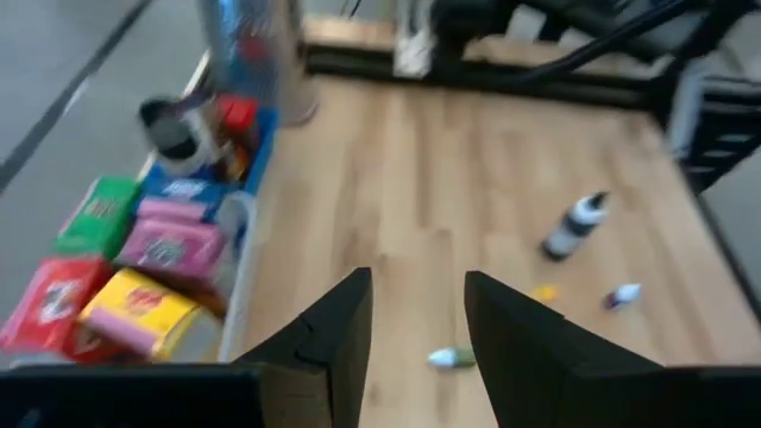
The gripper tips — how far from the small bottle at (585, 215) in cm? A rough figure will do. Don't use digits.
Thirty-six centimetres
